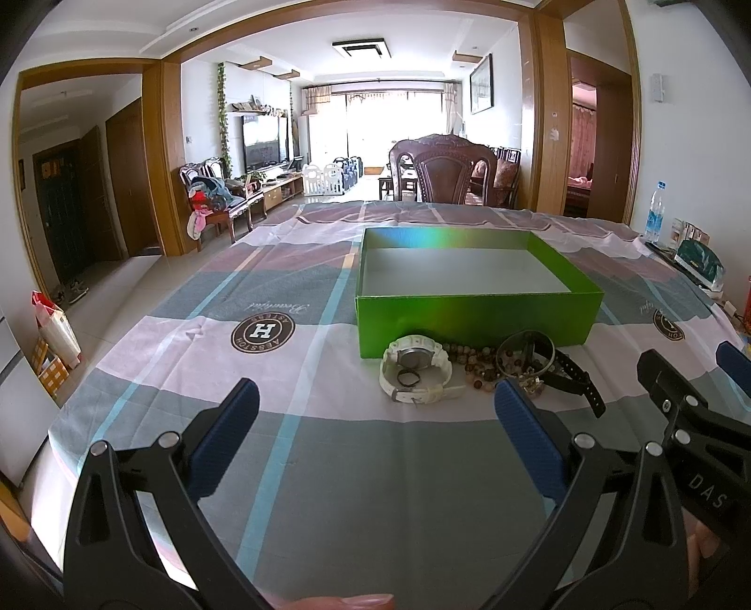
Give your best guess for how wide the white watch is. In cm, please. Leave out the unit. 6.5
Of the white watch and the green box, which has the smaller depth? white watch
